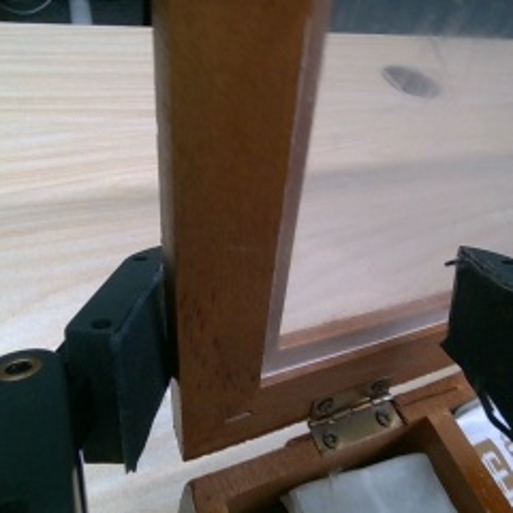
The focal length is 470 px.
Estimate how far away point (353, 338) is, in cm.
9.6
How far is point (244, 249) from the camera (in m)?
0.067
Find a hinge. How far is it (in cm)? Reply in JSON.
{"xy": [353, 415], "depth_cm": 11.8}
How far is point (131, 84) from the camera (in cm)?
28.8
